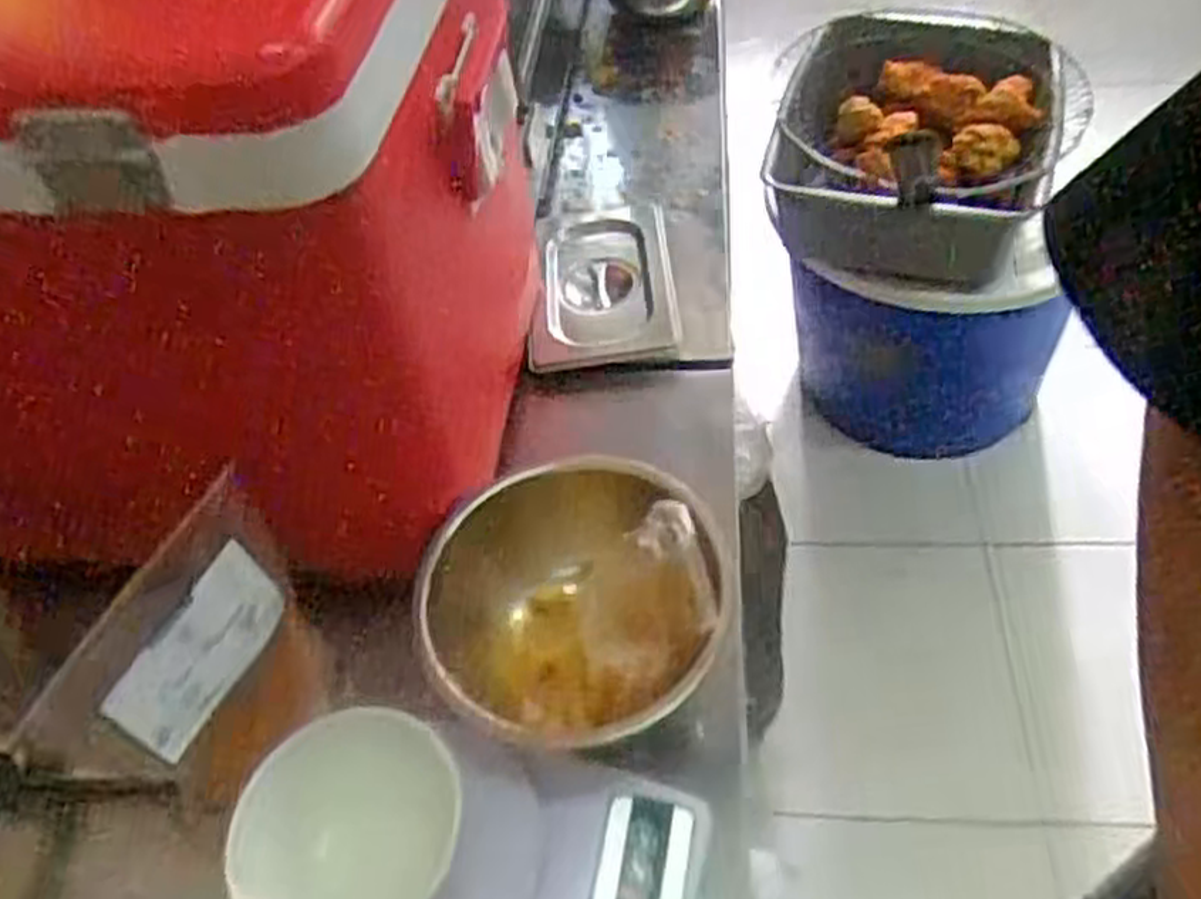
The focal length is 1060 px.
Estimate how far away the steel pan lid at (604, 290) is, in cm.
83.0
